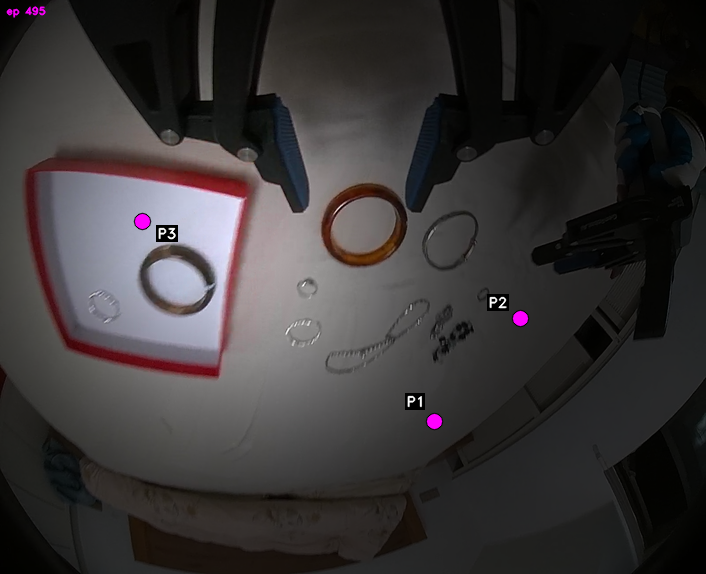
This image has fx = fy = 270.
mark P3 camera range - 0.164 metres
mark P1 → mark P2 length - 0.399 metres
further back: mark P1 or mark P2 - mark P1
